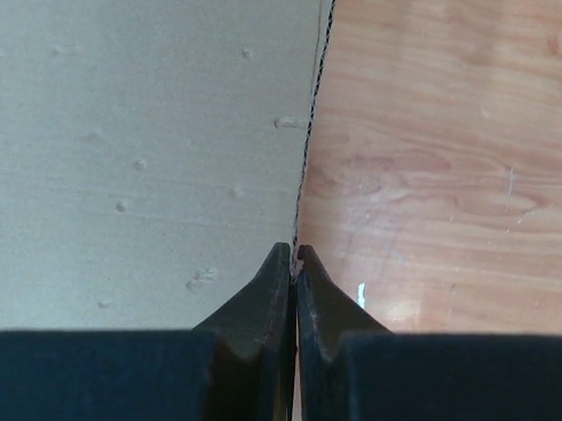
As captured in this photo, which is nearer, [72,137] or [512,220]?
[72,137]

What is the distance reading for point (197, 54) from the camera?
0.635 feet

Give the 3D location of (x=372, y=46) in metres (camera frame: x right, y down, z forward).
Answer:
(0.046, -0.082, 0.217)

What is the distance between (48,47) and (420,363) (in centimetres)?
21.9

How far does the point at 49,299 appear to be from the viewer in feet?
0.75

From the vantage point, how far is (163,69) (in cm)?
19.6

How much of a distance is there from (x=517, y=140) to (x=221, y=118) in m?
0.15

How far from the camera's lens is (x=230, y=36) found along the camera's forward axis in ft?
0.63

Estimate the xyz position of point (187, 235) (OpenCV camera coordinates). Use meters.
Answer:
(-0.044, 0.011, 0.211)

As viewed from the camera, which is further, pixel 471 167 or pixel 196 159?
pixel 471 167

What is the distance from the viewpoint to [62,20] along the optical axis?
19.6 cm

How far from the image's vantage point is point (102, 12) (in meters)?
0.19

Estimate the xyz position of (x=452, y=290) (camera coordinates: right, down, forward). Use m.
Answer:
(0.095, 0.044, 0.242)

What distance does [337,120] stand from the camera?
225 mm

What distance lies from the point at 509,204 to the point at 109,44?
21.2 centimetres

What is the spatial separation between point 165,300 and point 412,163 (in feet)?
0.47

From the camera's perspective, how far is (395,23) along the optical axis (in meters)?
0.21

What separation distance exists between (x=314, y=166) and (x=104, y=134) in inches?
4.01

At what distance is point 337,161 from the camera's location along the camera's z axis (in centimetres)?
23.0

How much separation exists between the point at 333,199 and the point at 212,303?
0.08 m
